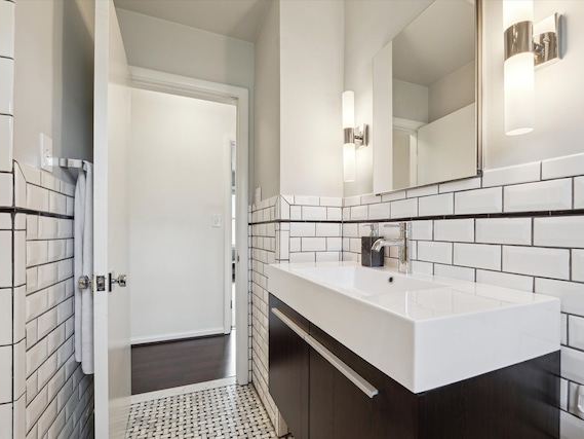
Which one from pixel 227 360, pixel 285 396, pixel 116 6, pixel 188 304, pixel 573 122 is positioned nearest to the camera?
pixel 573 122

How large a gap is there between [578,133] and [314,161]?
1.12 metres

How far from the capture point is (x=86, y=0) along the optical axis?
4.71 ft

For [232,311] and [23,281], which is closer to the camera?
[23,281]

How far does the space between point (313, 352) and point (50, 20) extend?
146 cm

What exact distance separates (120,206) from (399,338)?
143 centimetres

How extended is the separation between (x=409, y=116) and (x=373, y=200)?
16.3 inches

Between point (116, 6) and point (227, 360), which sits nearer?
point (116, 6)

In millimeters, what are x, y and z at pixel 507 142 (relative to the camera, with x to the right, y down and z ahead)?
(634, -226, 848)

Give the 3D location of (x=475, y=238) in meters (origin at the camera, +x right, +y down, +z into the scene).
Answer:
(0.58, 0.06, 0.92)

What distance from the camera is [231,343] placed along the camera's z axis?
2.84 m

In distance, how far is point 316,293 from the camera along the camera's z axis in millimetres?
909

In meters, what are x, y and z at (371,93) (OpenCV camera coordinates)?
(0.41, -0.65, 1.49)

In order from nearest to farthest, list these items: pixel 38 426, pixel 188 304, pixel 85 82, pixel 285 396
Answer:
pixel 38 426, pixel 285 396, pixel 85 82, pixel 188 304

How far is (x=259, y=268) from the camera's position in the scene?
1.95 meters

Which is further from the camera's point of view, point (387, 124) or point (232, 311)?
point (232, 311)

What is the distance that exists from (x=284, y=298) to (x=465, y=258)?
2.23 ft

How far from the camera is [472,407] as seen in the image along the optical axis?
59cm

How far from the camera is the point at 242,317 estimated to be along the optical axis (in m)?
2.12

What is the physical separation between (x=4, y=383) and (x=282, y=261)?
1.07 metres

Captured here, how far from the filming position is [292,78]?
1.61 meters

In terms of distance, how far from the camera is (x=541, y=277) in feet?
2.45

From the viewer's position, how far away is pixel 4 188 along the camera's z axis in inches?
29.2
